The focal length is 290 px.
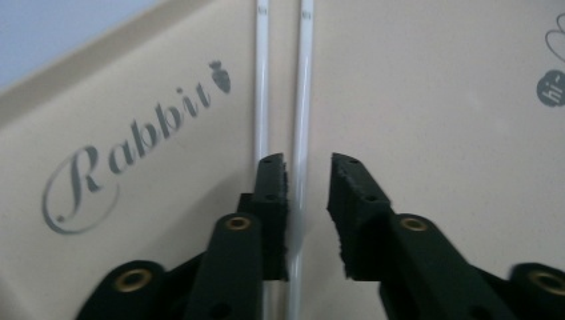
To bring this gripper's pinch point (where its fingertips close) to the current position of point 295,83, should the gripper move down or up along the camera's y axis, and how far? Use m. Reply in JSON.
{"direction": "up", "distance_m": 0.049}

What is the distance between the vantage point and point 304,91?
0.154 meters

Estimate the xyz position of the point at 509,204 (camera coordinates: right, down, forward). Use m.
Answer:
(0.112, 0.022, 0.142)

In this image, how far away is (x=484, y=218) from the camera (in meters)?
0.138

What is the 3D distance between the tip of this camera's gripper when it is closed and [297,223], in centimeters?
2.5

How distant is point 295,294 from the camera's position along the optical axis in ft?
0.385

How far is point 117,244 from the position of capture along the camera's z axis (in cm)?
11.8

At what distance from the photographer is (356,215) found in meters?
0.075

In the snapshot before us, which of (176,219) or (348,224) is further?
(176,219)

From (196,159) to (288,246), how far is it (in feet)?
0.188

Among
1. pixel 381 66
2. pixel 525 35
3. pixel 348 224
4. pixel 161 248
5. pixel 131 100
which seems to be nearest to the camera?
pixel 348 224

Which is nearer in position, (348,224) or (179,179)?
(348,224)

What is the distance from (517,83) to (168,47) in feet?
0.666

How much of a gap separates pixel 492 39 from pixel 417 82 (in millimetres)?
68

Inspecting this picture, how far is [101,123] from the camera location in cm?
13.6

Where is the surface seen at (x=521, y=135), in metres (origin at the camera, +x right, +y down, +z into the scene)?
(0.132, -0.014, 0.158)

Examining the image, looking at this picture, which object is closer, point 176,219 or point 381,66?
point 176,219

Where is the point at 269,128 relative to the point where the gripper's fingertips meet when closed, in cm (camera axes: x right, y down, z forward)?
(-1.6, -2.3, 3.0)

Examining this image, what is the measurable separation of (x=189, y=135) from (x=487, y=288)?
12.4cm

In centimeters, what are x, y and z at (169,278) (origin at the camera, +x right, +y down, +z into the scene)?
(-2.4, 2.5, 6.2)

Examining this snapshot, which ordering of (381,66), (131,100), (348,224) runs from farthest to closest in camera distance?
(381,66) > (131,100) > (348,224)

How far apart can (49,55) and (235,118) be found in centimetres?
10.3

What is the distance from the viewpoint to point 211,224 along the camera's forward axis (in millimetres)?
124

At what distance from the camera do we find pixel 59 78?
0.134 metres

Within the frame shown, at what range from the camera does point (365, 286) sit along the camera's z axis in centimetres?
12.1

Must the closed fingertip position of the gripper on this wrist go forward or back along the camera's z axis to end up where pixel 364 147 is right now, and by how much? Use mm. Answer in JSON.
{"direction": "forward", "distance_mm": 32}

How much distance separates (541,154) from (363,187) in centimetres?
14.0
